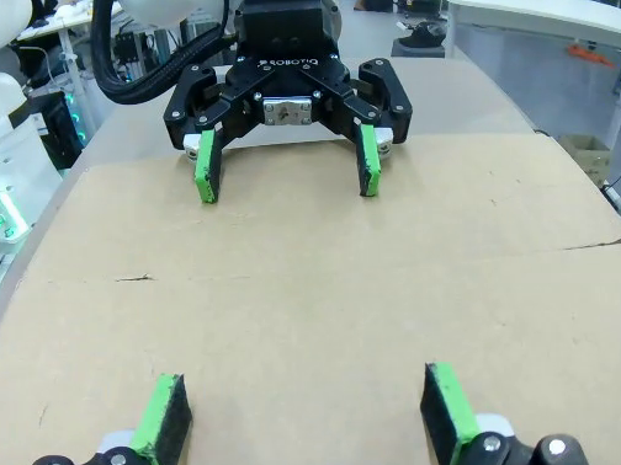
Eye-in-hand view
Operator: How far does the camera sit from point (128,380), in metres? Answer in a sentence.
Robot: The distance between the lens and point (128,380) is 0.152 metres.
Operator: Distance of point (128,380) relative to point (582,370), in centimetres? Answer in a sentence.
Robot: The segment joining point (582,370) and point (128,380) has a length of 17.5 centimetres.
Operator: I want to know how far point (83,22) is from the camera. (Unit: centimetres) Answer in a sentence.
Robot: The z-distance from the camera to point (83,22) is 165.6 centimetres.
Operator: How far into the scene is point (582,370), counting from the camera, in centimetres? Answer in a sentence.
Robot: The distance from the camera to point (582,370) is 14.5 centimetres.
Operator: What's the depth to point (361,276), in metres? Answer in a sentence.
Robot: The depth of point (361,276) is 0.191 metres.
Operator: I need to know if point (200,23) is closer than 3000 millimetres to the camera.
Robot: yes
